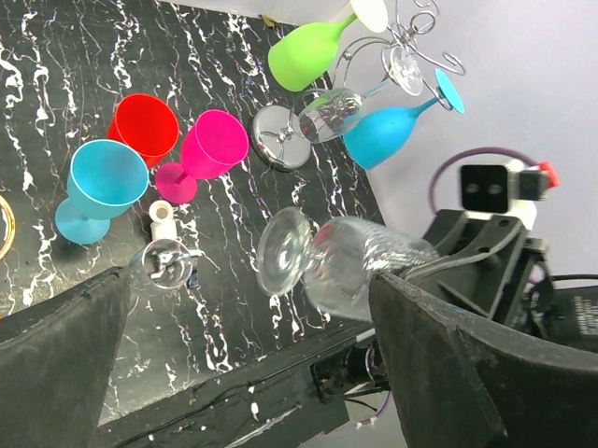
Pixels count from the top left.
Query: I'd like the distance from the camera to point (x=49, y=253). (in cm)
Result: 50.9 cm.
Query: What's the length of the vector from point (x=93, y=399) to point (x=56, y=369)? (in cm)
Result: 2.8 cm.
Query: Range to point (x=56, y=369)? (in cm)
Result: 8.8 cm.
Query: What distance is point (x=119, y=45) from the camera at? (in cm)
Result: 67.7 cm.
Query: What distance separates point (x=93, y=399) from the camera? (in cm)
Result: 11.0 cm.
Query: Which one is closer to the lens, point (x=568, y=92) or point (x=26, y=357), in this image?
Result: Point (x=26, y=357).
